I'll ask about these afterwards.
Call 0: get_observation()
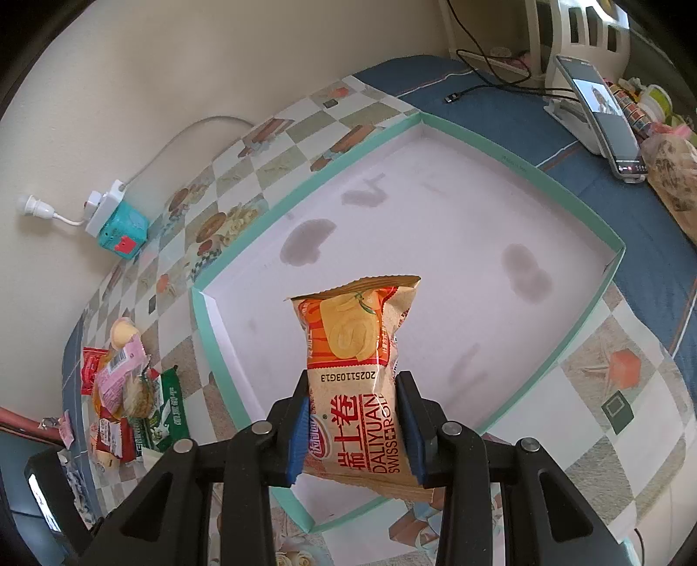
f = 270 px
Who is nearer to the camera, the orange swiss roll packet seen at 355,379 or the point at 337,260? the orange swiss roll packet seen at 355,379
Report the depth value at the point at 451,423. 7.7 cm
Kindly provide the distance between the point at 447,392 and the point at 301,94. 50.9 cm
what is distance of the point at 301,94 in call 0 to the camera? 36.4 cm
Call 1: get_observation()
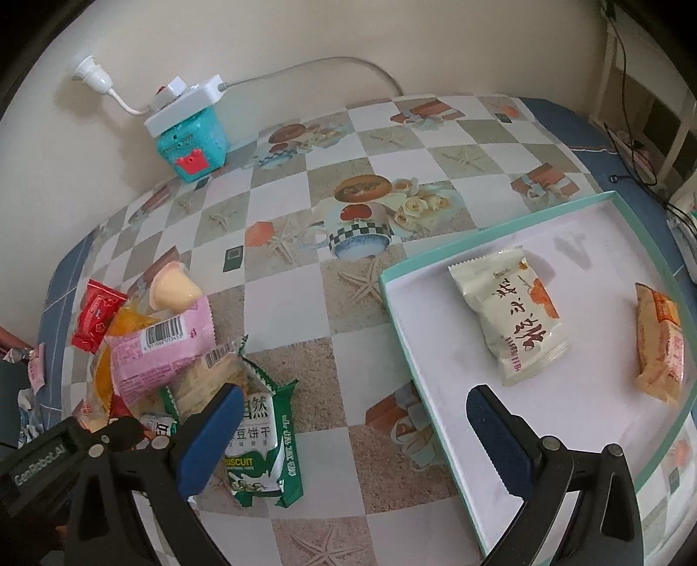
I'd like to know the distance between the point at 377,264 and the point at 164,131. 33.6 cm
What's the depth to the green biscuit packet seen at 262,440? 13.2 cm
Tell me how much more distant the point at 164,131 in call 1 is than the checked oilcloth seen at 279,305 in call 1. 3.4 cm
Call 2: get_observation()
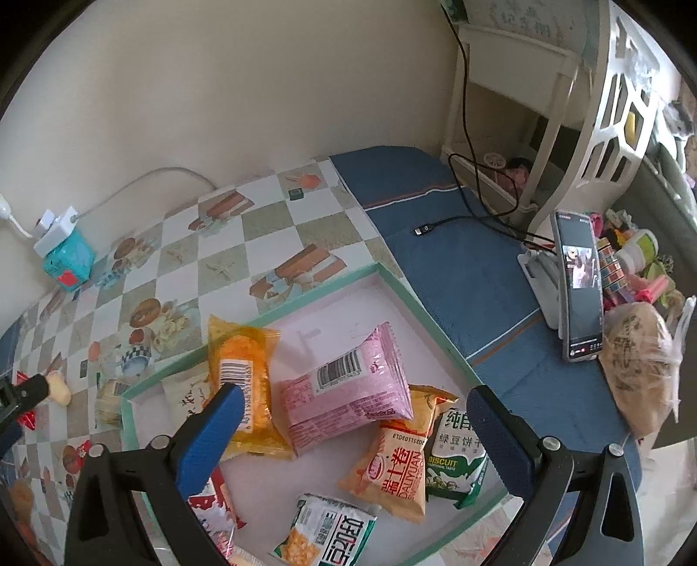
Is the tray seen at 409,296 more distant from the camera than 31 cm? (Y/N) N
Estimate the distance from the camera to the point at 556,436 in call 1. 12.2 cm
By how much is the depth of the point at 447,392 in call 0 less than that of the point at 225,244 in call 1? 7.9 cm
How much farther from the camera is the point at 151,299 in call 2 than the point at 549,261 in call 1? 8.9 cm
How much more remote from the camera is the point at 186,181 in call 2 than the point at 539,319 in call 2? 9.0 cm
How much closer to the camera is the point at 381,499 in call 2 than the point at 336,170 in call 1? 10.6 cm
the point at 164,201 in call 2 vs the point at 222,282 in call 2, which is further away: the point at 164,201 in call 2
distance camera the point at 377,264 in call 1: 19.5 cm
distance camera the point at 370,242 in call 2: 29.6 cm
